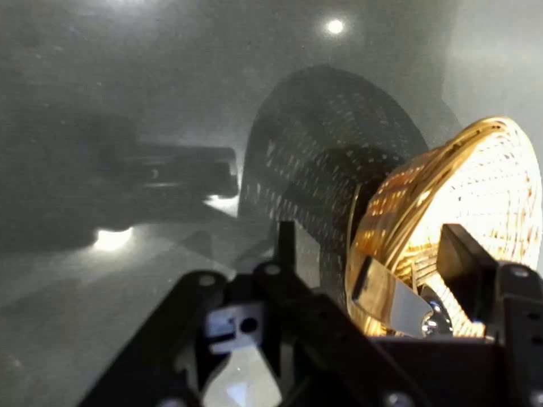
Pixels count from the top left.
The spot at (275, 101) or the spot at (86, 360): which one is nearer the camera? The spot at (86, 360)
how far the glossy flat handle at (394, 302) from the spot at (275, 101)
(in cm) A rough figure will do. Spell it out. Eleven centimetres
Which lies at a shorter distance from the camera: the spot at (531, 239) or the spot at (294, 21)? The spot at (294, 21)
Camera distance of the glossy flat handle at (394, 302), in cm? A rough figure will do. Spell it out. Eighteen centimetres
